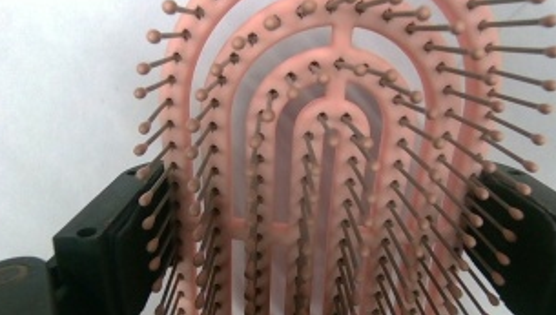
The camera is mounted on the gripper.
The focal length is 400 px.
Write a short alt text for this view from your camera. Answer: A pink vented hairbrush with ball-tipped bristles, seen up close between black gripper fingers.
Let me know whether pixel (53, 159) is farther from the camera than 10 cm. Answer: yes
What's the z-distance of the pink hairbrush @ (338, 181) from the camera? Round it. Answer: 8 cm
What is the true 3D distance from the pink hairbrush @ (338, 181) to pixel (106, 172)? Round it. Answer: 8 cm
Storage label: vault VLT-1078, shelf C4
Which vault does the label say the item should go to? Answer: The label says it should go to vault VLT-1078.
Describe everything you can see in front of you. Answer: A pink hairbrush with an open, arched frame fills most of the view, its many brownish bristles ending in small round tips. Black gripper parts are visible on the left and right, and the background is a plain, pale surface.
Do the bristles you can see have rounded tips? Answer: Yes, they do.
